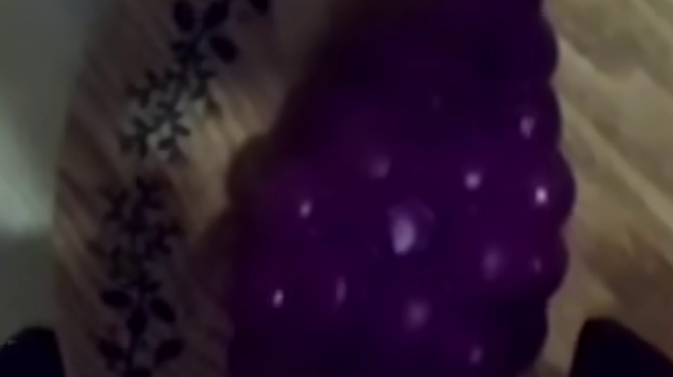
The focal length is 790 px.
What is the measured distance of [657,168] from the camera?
17.6 cm

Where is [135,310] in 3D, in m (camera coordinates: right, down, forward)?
(-0.050, 0.031, 0.193)

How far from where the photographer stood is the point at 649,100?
17.2cm

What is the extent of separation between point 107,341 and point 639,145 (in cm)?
14.0

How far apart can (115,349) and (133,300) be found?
0.01 metres

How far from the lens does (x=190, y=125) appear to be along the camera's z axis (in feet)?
0.59

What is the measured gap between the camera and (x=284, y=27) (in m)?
0.17

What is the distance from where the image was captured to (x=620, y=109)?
0.568 ft

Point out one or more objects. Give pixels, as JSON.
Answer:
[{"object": "grapes", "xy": [410, 223]}]

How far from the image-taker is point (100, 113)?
7.15 inches

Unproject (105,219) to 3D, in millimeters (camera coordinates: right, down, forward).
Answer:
(-56, 8, 187)

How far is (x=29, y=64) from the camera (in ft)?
0.62

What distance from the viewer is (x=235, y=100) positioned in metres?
0.18

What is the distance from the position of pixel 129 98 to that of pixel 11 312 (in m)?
0.08
